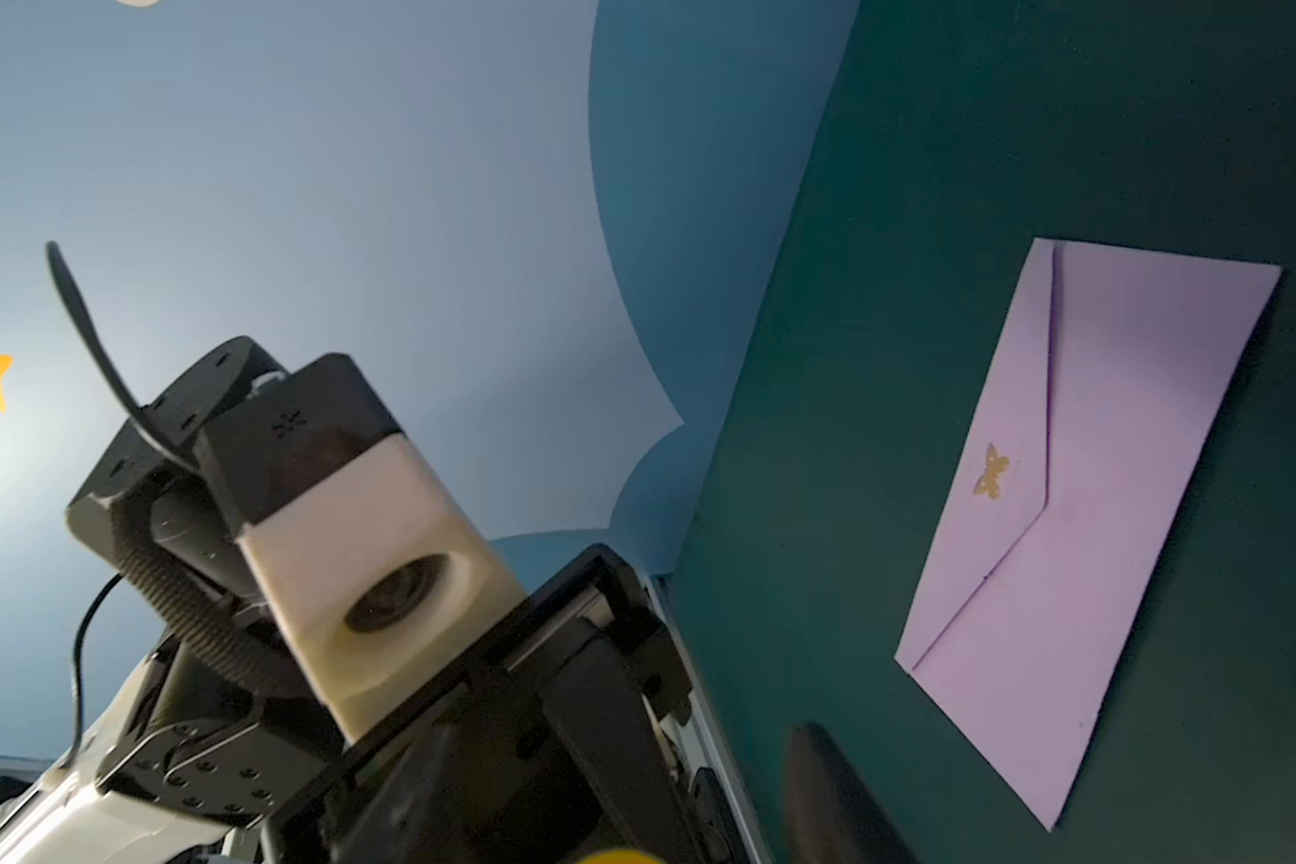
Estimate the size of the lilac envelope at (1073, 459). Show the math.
Actual size ~ 21.8 cm
Edges: (963, 732), (1158, 252)
Size in pixels = sqrt((1158 - 963)**2 + (732 - 252)**2) = 518 px
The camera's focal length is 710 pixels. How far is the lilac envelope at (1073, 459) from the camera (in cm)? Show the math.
Distance from the camera = focal length * actual size / size in pixels = 710 * 21.8 / 518 = 29.9 cm
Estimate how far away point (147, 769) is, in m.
0.266
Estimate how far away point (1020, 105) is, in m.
0.387
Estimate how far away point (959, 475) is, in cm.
37.1
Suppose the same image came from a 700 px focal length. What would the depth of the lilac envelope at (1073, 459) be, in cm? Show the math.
Distance from the camera = focal length * actual size / size in pixels = 700 * 21.8 / 518 = 29.5 cm
